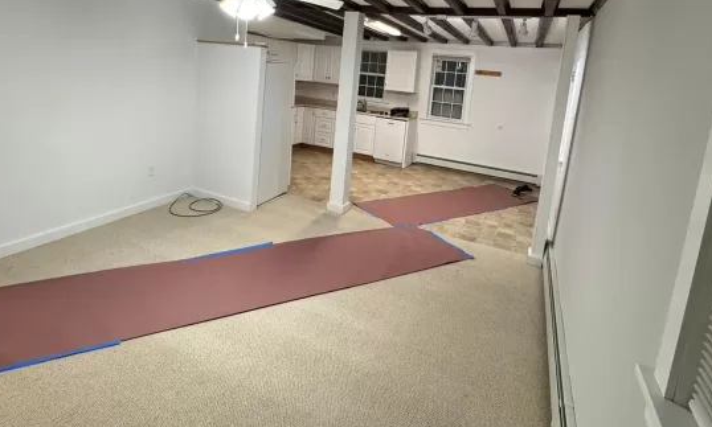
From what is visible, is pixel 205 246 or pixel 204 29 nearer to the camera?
pixel 205 246

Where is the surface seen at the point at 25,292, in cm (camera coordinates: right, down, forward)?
(-227, 54, 319)

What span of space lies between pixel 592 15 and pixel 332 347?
356cm

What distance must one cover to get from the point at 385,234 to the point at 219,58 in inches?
106

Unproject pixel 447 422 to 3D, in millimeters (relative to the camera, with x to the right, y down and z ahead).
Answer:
(457, 1047, 2431)

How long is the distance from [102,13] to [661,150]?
14.5ft

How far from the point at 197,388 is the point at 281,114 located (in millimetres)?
3891

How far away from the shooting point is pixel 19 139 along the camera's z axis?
366 centimetres

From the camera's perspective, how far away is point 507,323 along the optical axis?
11.5ft

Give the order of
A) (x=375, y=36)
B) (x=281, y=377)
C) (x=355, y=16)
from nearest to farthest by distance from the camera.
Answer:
(x=281, y=377) < (x=355, y=16) < (x=375, y=36)

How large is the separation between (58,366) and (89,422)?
0.51 metres

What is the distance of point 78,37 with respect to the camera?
3967 millimetres

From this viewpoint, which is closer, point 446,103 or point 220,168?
point 220,168

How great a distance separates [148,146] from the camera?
16.3 feet

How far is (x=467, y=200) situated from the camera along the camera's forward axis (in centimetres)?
690

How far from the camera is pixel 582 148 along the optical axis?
367cm

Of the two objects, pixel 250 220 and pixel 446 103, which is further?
pixel 446 103

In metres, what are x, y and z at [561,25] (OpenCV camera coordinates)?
(2.54, -2.33, 6.02)

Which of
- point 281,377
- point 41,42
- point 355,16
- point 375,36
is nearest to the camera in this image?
point 281,377

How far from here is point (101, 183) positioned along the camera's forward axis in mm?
4514

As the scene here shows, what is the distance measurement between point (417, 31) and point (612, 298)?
597 centimetres

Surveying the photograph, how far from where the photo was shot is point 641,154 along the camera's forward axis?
1.84 metres

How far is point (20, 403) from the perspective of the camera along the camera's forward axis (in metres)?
2.22
